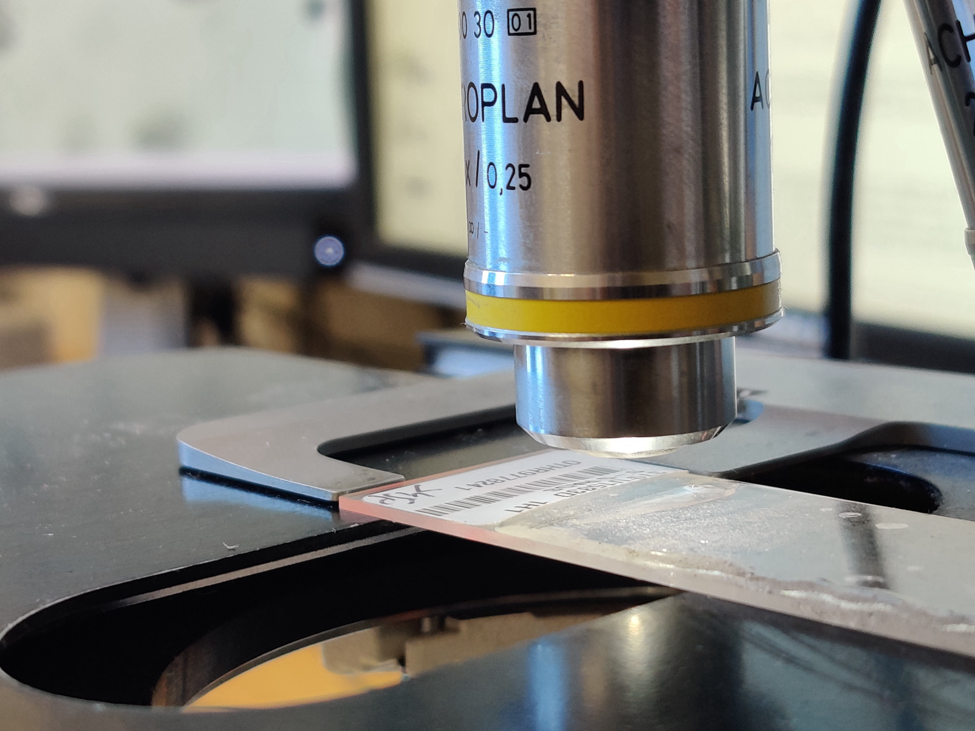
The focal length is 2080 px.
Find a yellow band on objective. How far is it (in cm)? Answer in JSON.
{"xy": [625, 311], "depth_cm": 15.0}
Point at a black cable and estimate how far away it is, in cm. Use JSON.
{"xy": [847, 155], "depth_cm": 23.1}
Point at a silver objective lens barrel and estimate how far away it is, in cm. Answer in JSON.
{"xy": [620, 176], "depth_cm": 15.0}
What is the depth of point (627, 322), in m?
0.15
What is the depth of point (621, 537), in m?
0.16
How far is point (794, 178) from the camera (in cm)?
26.9
